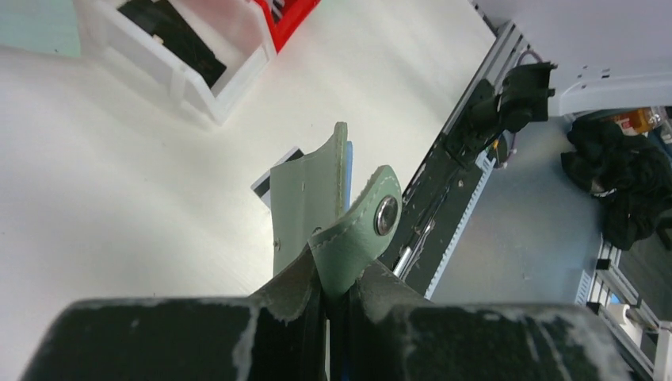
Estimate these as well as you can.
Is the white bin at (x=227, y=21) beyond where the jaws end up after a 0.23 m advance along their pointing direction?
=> yes
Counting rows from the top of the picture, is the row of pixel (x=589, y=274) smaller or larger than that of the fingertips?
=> larger
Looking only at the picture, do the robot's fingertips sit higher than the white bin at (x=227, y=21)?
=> no
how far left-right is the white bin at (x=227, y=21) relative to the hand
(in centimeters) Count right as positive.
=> -13.1
